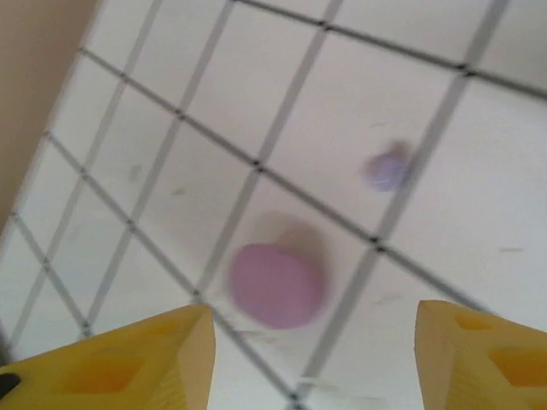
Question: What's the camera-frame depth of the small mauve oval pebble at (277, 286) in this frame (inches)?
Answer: Somewhere near 9.6 inches.

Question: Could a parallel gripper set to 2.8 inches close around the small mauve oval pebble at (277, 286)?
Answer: Yes.

